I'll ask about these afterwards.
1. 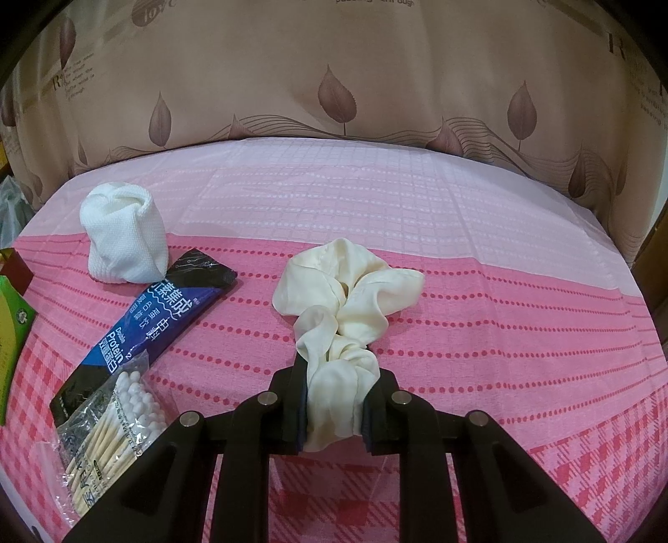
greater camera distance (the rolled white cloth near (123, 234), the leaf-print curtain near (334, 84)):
the leaf-print curtain
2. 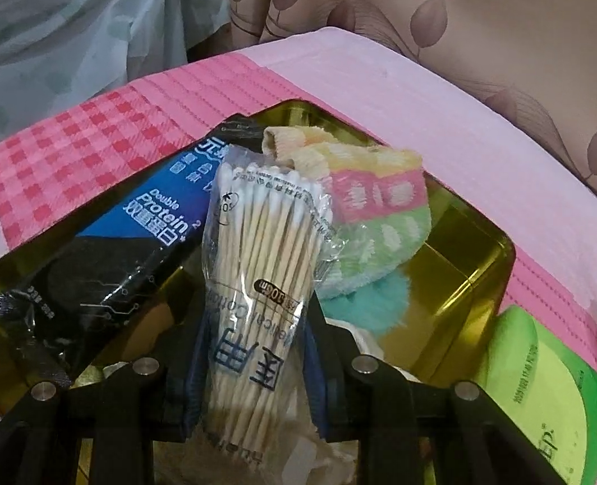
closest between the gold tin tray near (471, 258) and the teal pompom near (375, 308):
the teal pompom
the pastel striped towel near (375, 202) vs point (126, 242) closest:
point (126, 242)
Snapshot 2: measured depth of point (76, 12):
447mm
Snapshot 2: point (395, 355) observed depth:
176mm
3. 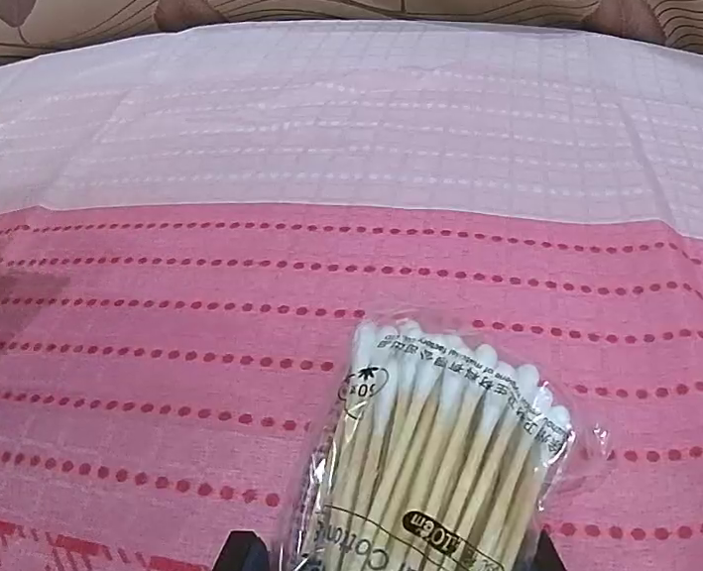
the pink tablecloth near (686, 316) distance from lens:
162mm
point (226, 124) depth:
268mm
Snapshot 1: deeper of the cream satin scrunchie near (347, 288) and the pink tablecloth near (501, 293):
the pink tablecloth
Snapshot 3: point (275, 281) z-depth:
184mm
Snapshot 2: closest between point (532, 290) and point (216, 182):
point (216, 182)
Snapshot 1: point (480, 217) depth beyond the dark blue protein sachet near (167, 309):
83mm
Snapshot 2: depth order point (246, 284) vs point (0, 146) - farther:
point (0, 146)
